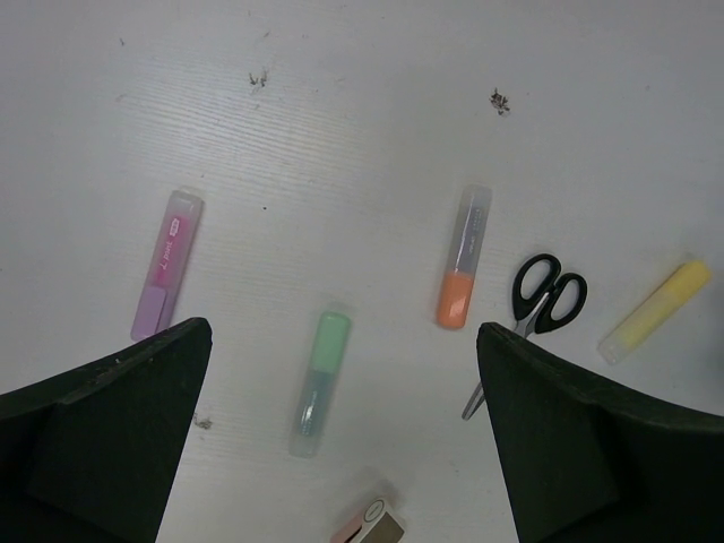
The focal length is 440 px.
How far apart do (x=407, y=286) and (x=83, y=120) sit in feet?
0.913

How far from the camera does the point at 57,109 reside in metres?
0.323

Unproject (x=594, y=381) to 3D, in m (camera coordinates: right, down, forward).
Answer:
(0.050, 0.022, 0.092)

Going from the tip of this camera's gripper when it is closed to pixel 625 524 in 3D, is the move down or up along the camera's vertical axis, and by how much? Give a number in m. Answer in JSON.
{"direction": "down", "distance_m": 0.023}

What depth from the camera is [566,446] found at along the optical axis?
0.086m

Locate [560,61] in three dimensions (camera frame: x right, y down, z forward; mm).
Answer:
(174, -185, 374)

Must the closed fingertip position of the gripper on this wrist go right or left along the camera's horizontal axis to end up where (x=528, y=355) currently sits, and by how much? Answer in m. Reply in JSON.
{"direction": "right", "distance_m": 0.048}

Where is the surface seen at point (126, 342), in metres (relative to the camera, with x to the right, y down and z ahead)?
(-0.177, 0.049, 0.336)

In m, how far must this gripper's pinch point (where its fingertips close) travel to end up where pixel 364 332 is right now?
0.213

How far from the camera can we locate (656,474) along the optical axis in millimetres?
60

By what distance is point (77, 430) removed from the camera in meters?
0.080

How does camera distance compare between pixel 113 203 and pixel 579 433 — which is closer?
pixel 579 433

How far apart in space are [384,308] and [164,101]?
0.233 meters

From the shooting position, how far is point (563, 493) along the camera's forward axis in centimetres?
8.7

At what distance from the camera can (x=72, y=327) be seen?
33.1cm

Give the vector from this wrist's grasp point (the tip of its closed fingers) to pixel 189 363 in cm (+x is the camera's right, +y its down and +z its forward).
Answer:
(-4.5, 0.9, -1.7)

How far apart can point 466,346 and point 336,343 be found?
11.2 centimetres

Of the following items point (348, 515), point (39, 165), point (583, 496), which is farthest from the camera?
point (348, 515)

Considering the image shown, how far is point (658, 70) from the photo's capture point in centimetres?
38.6

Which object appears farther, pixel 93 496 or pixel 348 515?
pixel 348 515

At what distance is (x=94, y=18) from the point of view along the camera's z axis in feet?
1.064

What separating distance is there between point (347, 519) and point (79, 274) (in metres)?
0.289

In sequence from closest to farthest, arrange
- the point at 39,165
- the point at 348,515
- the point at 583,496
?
the point at 583,496
the point at 39,165
the point at 348,515

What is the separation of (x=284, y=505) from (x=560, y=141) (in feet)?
1.254

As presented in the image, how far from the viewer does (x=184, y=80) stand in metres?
0.335

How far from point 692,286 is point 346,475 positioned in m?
0.340

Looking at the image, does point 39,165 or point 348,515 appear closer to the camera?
point 39,165
